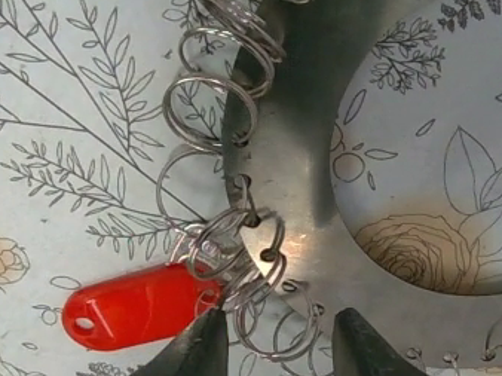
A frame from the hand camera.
### How long is the red key at [129, 311] in actual size?
A. 17.1 centimetres B. 9.0 centimetres C. 4.7 centimetres D. 2.5 centimetres
C. 4.7 centimetres

### How far away does the red key at [129, 311] sit from the point where this was shot?
A. 10.1 centimetres B. 18.5 centimetres
B. 18.5 centimetres

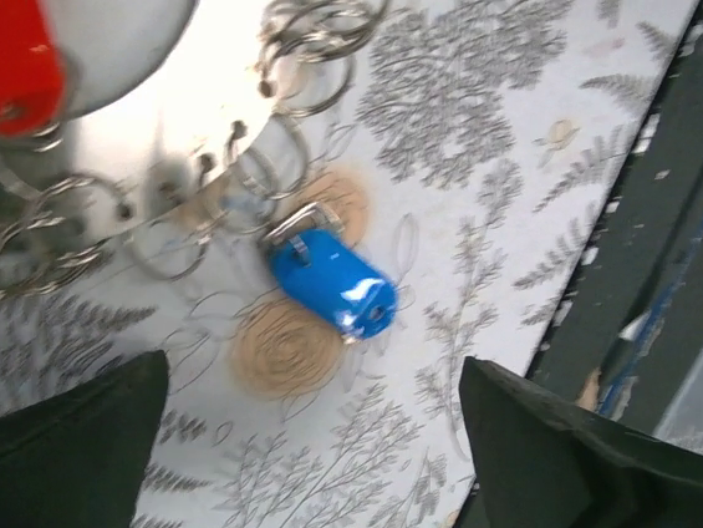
### How far away does the blue key sit from the point where this was shot?
A. 15.1 centimetres B. 30.7 centimetres
A. 15.1 centimetres

